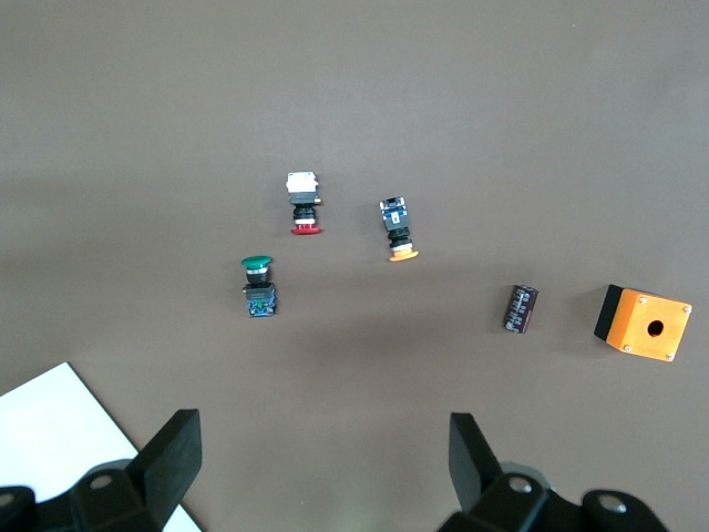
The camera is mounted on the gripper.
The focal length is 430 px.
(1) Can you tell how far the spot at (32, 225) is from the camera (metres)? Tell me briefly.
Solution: 0.578 meters or so.
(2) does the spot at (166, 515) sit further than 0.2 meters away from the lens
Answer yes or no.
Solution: No.
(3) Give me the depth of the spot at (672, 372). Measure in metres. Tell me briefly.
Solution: Depth: 0.616 meters.
